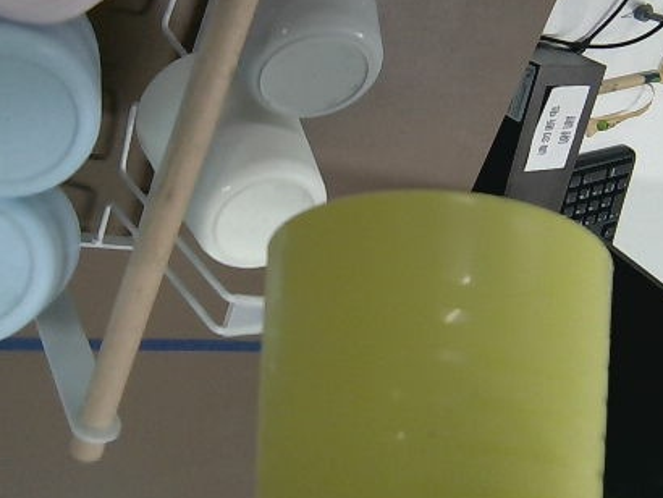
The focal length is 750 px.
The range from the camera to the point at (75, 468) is 21.4 inches.
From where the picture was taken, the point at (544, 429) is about 4.7 inches away.
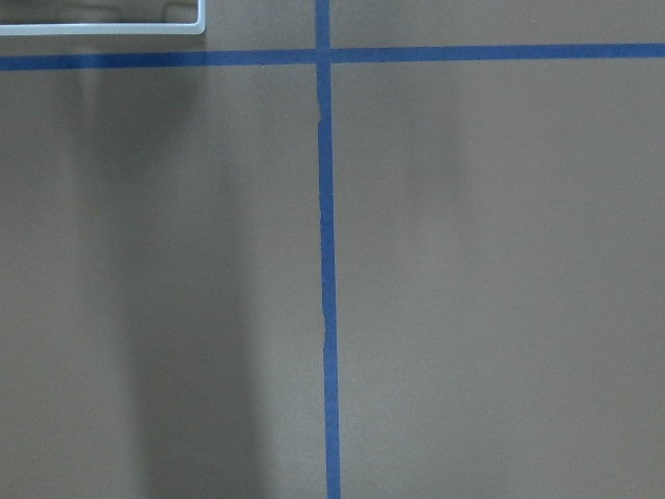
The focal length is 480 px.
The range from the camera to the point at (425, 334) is 13.7 inches.
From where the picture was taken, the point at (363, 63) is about 13.3 inches away.
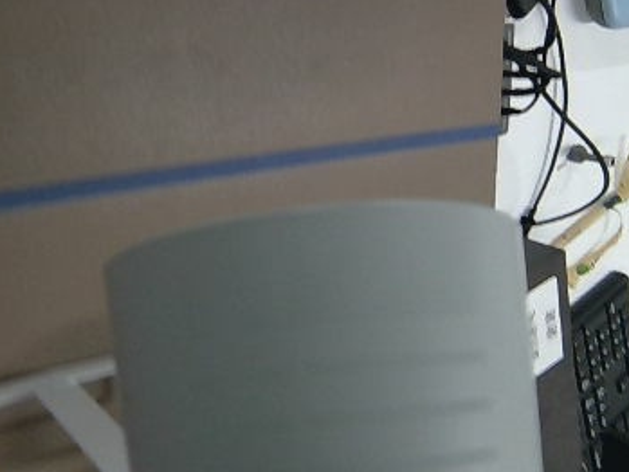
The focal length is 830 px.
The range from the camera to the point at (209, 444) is 4.7 inches.
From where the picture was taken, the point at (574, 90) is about 29.9 inches away.
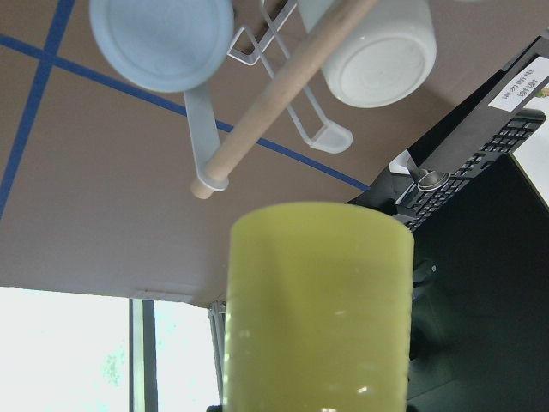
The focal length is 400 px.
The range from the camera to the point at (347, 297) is 4.5 inches.
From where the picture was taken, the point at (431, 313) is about 23.0 inches away.
